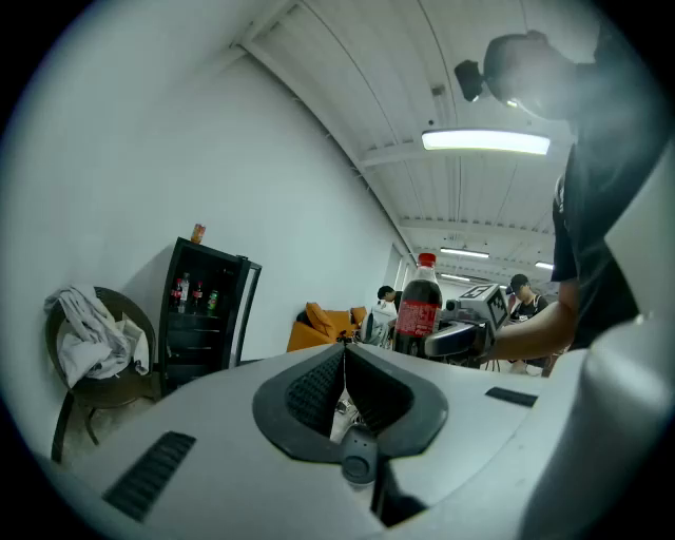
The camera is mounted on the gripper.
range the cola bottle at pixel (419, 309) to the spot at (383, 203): 2.84 m
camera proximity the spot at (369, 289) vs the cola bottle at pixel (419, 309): the cola bottle at pixel (419, 309)
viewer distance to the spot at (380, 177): 2.32 m
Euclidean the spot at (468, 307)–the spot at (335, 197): 1.95 m
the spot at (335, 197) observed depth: 1.90 m
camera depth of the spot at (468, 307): 0.23 m
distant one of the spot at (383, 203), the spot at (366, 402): the spot at (383, 203)
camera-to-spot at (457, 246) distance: 3.55 m
